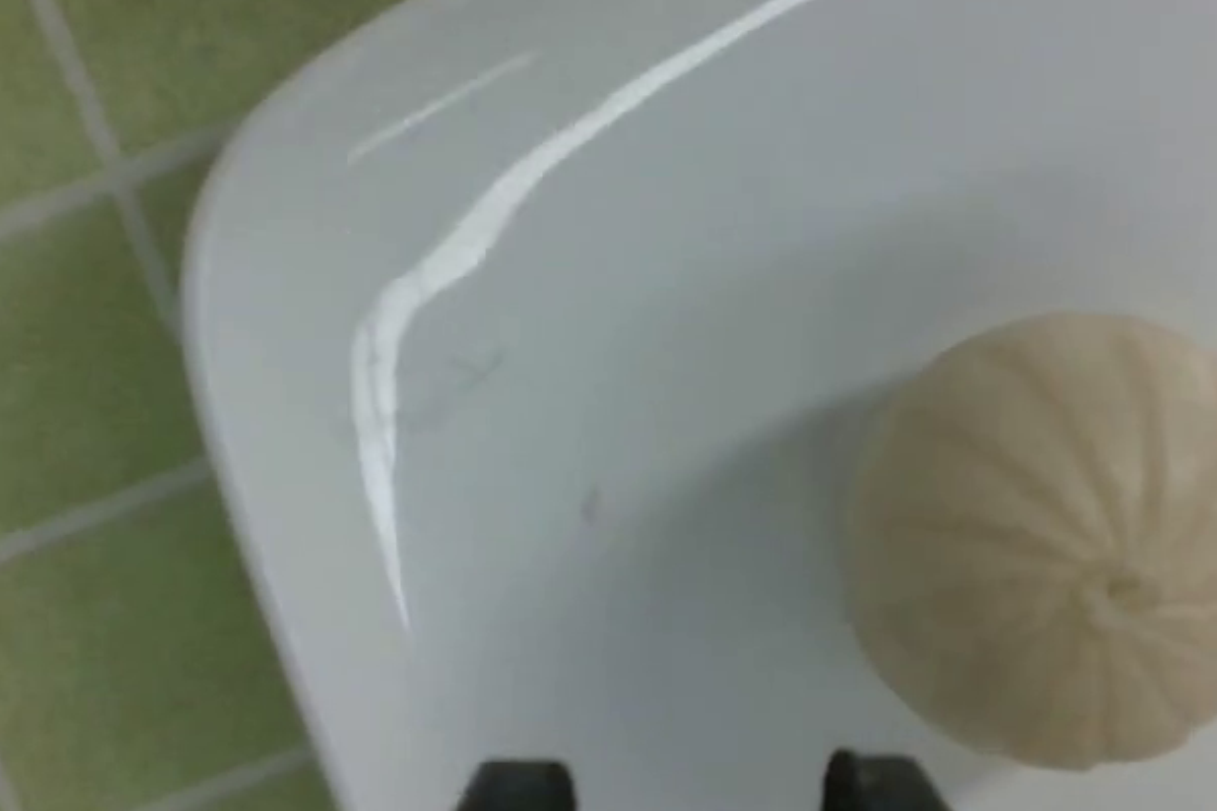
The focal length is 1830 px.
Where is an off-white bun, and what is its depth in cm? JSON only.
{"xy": [1071, 533], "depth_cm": 20.2}
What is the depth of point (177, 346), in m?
0.24
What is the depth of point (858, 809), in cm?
10.6
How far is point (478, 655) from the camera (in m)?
0.24
